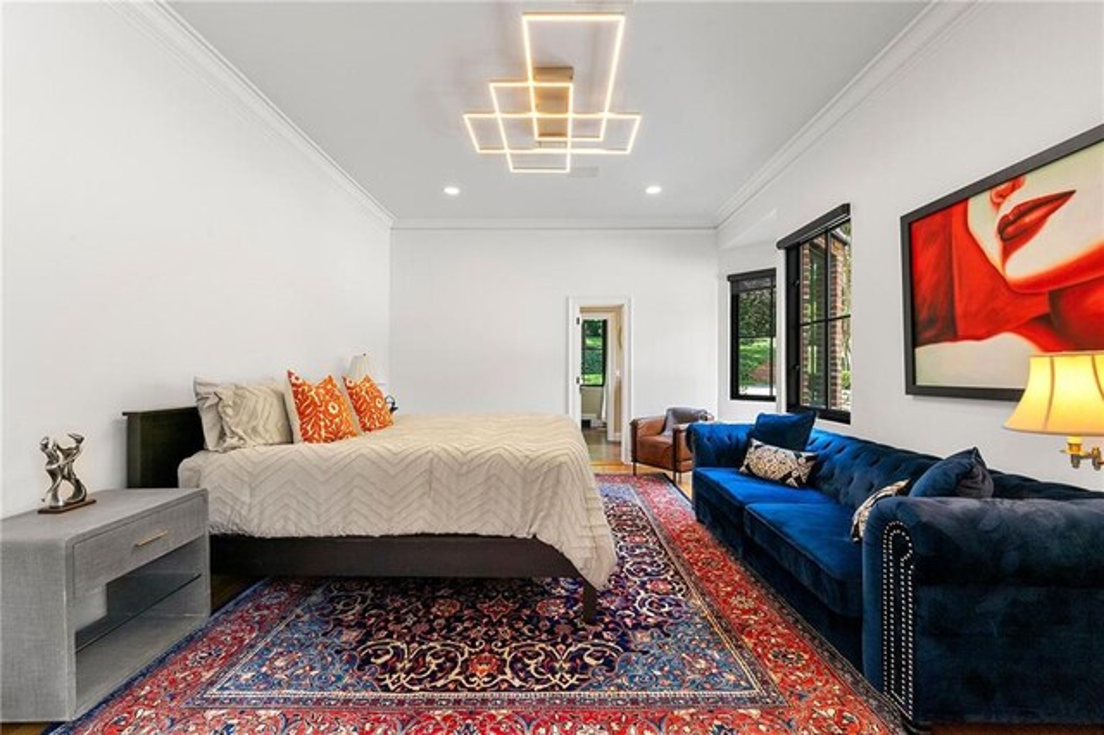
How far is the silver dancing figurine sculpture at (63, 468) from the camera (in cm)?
186.9
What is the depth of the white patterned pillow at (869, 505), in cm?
206.4
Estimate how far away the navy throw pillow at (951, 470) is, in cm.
174.1
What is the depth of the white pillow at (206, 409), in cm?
256.1
